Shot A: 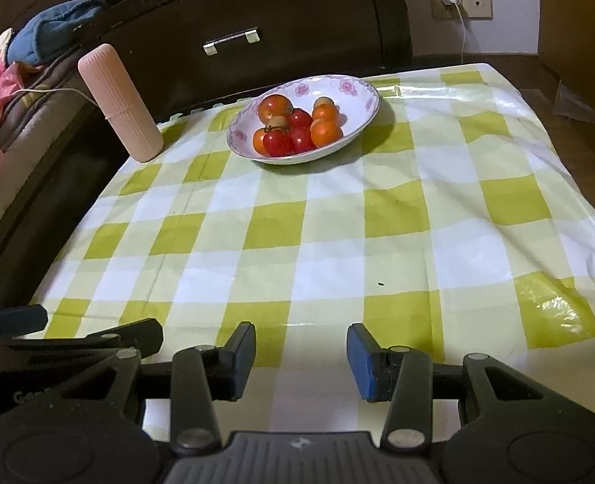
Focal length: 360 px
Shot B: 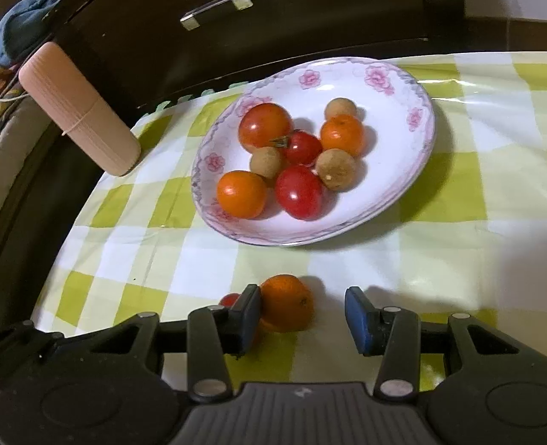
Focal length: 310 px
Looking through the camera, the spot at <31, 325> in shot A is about 19.3 cm away.
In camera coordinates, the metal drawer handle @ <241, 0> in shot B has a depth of 28.7 cm.
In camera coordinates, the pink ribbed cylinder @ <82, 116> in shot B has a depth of 29.0 cm.
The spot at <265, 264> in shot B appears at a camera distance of 21.5 cm.
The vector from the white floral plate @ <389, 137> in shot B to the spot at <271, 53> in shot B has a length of 23.1 cm.
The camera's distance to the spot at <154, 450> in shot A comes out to 5.0 cm.
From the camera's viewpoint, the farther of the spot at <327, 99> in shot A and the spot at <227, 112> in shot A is the spot at <227, 112> in shot A.
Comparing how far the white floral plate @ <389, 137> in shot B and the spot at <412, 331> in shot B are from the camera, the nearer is the spot at <412, 331> in shot B.
